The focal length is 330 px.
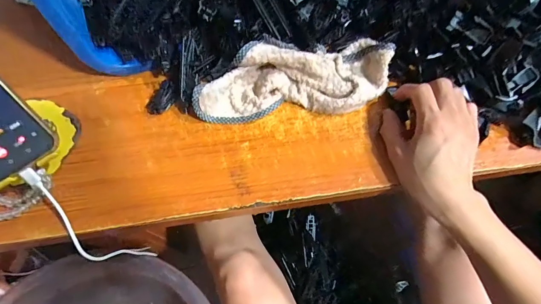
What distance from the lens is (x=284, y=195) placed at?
0.31 m

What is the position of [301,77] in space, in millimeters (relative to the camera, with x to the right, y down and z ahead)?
(34, -81, 351)

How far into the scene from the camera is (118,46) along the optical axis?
1.130 feet

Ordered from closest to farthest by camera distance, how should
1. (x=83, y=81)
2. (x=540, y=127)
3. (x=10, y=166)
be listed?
(x=10, y=166) → (x=540, y=127) → (x=83, y=81)

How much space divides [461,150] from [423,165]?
0.04 meters

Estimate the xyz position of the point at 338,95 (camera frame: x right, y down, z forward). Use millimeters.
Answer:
(71, -59, 340)

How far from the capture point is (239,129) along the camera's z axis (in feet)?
1.13

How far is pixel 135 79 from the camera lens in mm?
368

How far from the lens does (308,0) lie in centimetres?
34.0

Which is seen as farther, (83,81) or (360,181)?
(83,81)

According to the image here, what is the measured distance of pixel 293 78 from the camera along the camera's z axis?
0.35 meters

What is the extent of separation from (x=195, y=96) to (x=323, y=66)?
0.14 meters

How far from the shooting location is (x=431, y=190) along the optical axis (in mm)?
287

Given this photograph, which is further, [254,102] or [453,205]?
[254,102]

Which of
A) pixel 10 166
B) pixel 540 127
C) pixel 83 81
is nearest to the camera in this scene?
pixel 10 166

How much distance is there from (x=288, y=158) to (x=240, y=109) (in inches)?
2.89

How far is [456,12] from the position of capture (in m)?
0.33

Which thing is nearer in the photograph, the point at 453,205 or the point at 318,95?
the point at 453,205

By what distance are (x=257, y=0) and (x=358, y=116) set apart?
161 millimetres

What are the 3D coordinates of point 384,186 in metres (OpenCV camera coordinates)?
(0.110, 0.033, 0.315)

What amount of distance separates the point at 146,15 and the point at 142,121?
0.11m

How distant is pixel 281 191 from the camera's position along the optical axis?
0.32 m

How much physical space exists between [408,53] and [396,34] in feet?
0.08
